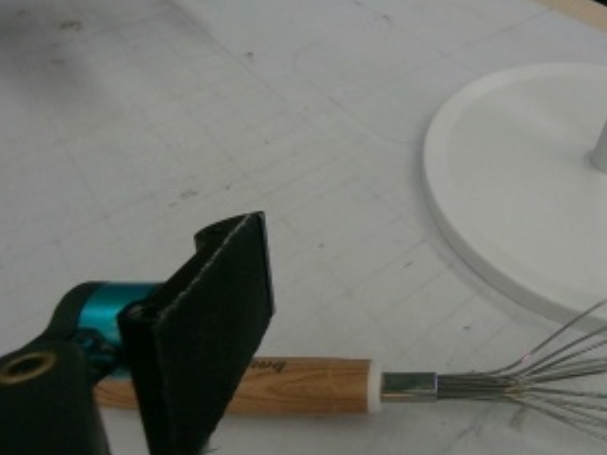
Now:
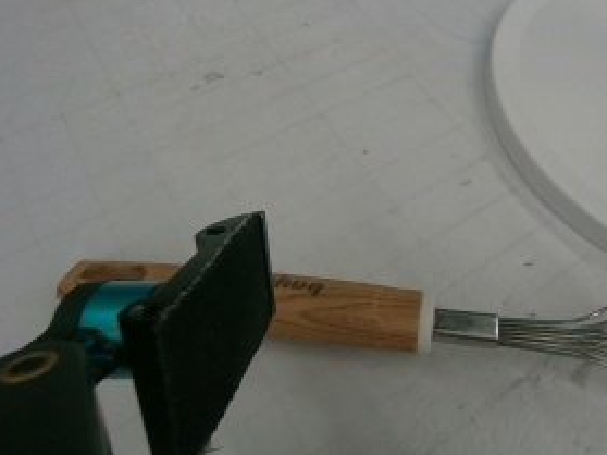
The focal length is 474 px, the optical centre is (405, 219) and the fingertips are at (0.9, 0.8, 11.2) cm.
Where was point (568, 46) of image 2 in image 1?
[488, 141]
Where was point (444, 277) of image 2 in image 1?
[395, 347]
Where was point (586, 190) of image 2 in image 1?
[510, 260]
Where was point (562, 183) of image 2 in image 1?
[489, 256]
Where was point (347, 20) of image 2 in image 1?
[302, 136]
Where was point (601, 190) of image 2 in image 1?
[522, 259]
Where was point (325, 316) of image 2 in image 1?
[287, 388]
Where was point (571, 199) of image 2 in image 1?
[498, 268]
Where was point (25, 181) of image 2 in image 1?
[22, 301]
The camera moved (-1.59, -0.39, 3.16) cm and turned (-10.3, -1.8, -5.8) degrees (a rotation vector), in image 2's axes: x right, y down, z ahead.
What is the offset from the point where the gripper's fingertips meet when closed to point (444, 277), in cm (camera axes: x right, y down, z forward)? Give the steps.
Match in image 1: (395, 347)
Lens distortion: small
Corrected for the turn = (395, 347) rotated by (10.3, 1.8, 5.8) degrees = (402, 258)
Shift in x = 402 - 444 = -42 px
Pixels from centre = 402 - 405 = -3 px
Depth = (focal length * move right - pixels from centre * move ahead) / shift = (474 * (-1.59) - (-3) * 3.16) / (-42) = (-753.66 - (-9.48)) / (-42) = -744.18 / (-42) = 17.7 cm
Right of the camera = (x - centre x) * depth / focal length = (444 - 405) * 17.7 / 474 = 1.5 cm
Down from the camera = (y - centre y) * depth / focal length = (277 - 219) * 17.7 / 474 = 2.2 cm
From the fingertips = (right, down, depth) - fingertips = (1.5, 2.2, 17.7) - (0.9, 0.8, 11.2) = (0.6, 1.4, 6.5) cm
Would the fingertips close on that exact spot? no
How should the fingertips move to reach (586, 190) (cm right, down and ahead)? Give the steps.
Match in image 1: (510, 260)
Lens distortion: small
Corrected for the turn = (510, 260) rotated by (10.3, 1.8, 5.8) degrees = (525, 186)
Shift in x = 525 - 586 = -61 px
Pixels from centre = 525 - 405 = 120 px
Depth = (focal length * move right - pixels from centre * move ahead) / shift = (474 * (-1.59) - 120 * 3.16) / (-61) = (-753.66 - 379.2) / (-61) = -1132.86 / (-61) = 18.6 cm
Right of the camera = (x - centre x) * depth / focal length = (586 - 405) * 18.6 / 474 = 7.1 cm
Down from the camera = (y - centre y) * depth / focal length = (190 - 219) * 18.6 / 474 = -1.1 cm
From the fingertips = (right, down, depth) - fingertips = (7.1, -1.1, 18.6) - (0.9, 0.8, 11.2) = (6.2, -1.9, 7.4) cm
Would the fingertips close on that exact spot? no
